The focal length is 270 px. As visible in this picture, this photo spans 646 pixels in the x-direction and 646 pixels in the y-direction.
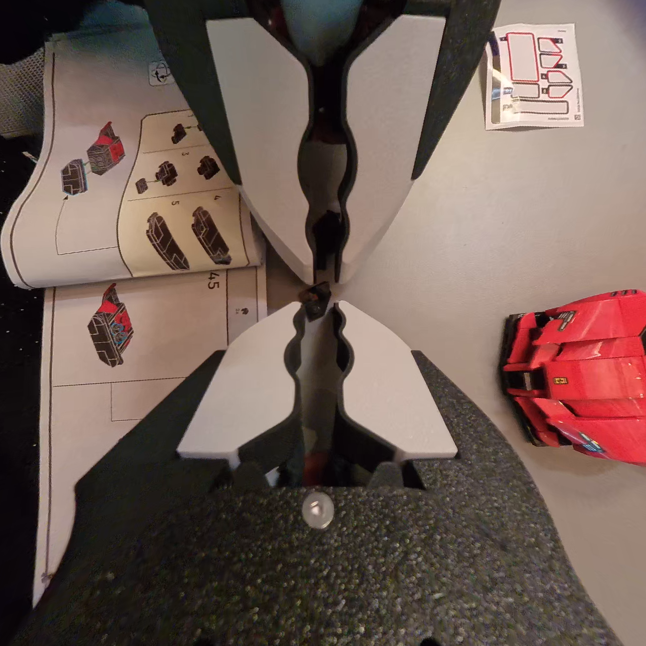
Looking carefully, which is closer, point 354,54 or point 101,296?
point 354,54

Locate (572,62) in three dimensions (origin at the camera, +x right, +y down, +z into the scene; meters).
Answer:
(0.143, -0.150, 0.156)

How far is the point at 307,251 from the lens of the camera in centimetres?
11.6

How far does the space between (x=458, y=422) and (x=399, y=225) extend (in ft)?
0.373

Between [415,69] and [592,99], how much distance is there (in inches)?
6.03

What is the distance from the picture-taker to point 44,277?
0.447 ft

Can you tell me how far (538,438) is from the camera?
128 mm

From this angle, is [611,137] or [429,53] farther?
[611,137]

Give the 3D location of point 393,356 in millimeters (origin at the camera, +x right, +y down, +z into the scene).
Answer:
(24, 11, 93)

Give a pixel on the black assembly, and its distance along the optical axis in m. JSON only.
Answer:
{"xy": [316, 297], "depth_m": 0.145}

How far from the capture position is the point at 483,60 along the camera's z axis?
16.0 centimetres

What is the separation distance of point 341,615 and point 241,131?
0.118 m

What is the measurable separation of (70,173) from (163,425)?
167 millimetres

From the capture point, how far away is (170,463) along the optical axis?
0.061 metres

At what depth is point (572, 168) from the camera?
5.86 inches

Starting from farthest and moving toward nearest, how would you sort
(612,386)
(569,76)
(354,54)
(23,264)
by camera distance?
1. (569,76)
2. (23,264)
3. (612,386)
4. (354,54)

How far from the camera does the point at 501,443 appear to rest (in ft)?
0.217

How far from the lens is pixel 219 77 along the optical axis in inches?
3.07
